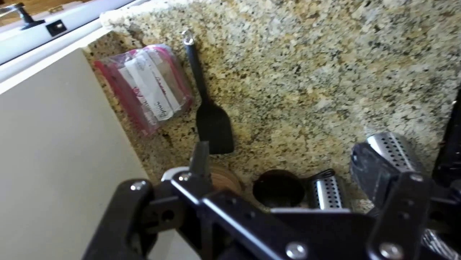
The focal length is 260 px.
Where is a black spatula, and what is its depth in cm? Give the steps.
Pixel: (214, 126)
Opposite edges: (192, 33), (220, 154)
Size in the image = √((220 − 192)² + (154 − 33)²) = 124 px
Real size ≈ 33.7 cm
Distance from the camera = focal length × real size / size in the image = 260 × 33.7 / 124 = 70.7 cm
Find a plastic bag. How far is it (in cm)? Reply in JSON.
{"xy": [151, 87], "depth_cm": 59.9}
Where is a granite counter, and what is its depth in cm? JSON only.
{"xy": [305, 72], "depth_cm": 61.2}
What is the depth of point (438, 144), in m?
0.69
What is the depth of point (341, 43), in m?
0.56
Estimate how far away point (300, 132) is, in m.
0.71
